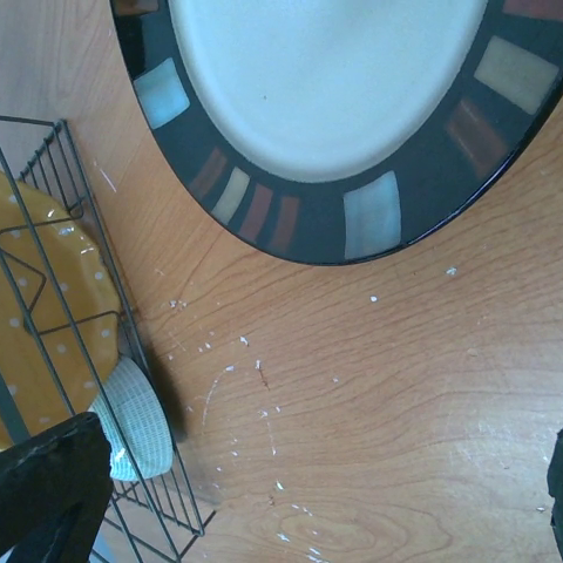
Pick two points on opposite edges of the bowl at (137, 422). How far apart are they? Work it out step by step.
Real span ≈ 9.3 cm
Opposite edges: (112, 372), (150, 479)
Span in the image = √((150 - 112)² + (479 - 372)²) = 114 px
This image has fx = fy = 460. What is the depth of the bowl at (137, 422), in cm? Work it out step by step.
Distance from the camera = focal length · real span / span in the image = 460 · 9.3 / 114 = 37.5 cm
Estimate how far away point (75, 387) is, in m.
0.336
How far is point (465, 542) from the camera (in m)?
0.221
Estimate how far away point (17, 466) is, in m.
0.069
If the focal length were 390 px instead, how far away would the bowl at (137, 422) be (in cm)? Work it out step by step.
Distance from the camera = focal length · real span / span in the image = 390 · 9.3 / 114 = 31.8 cm
